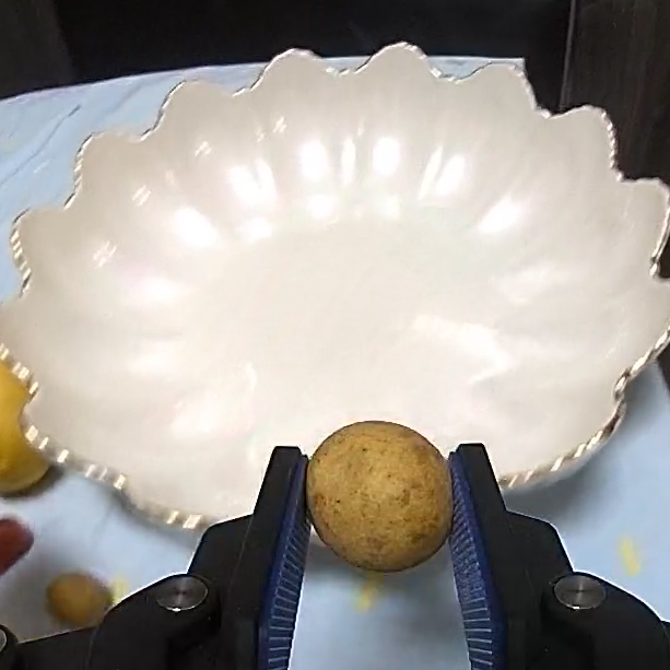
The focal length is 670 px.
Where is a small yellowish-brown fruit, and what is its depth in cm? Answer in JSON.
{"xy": [375, 480], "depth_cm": 10.5}
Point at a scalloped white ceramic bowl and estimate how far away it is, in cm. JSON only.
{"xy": [320, 248], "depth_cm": 34.2}
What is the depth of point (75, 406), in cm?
24.0
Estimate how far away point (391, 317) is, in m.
0.307
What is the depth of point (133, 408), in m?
0.266
